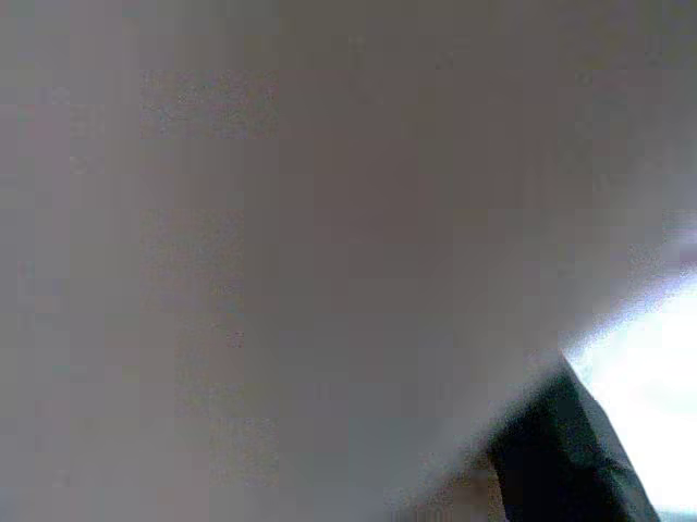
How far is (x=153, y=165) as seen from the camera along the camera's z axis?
0.110m

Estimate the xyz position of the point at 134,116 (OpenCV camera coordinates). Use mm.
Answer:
(-55, -36, 110)

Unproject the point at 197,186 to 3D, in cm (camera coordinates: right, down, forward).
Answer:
(-3.9, -1.9, 11.0)

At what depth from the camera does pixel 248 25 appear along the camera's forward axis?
0.111 m

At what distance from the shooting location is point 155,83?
0.110 metres

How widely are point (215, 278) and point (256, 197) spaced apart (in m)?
0.022

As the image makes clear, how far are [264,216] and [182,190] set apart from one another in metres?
0.021

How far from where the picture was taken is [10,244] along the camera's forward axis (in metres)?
0.107

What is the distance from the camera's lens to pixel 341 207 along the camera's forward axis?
111mm

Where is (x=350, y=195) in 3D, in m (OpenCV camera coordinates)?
(-0.001, -0.017, 0.112)

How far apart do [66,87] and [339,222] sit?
75 millimetres

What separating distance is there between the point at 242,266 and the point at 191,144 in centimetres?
3.4

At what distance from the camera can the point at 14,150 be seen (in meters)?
0.111

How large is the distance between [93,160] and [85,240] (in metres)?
0.020

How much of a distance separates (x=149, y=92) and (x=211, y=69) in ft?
0.054

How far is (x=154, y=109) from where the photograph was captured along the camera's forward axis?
111 millimetres

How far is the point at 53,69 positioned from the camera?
11.0 cm

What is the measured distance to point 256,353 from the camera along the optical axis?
10.4 cm
